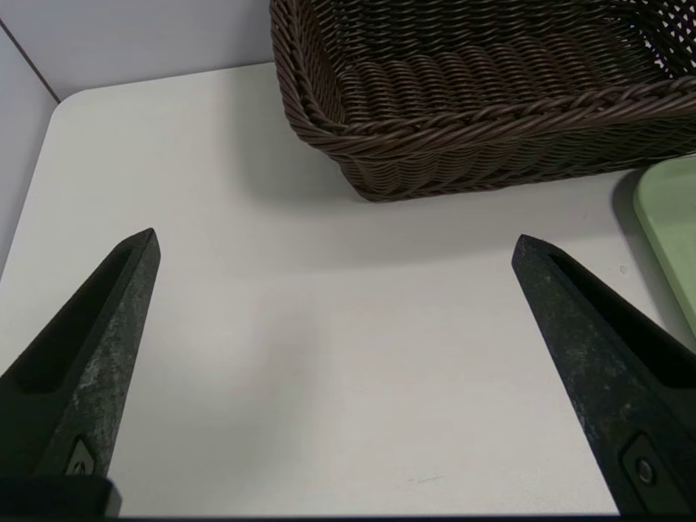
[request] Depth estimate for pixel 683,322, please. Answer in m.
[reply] 0.283
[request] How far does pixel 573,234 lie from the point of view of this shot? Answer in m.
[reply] 0.312
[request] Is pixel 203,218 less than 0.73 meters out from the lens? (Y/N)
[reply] Y
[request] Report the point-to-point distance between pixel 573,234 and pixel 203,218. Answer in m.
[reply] 0.243
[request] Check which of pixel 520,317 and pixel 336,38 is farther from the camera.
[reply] pixel 336,38
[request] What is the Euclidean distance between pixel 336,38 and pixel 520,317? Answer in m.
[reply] 0.246
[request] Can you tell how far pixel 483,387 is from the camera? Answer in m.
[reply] 0.268
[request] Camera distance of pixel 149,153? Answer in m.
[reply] 0.367
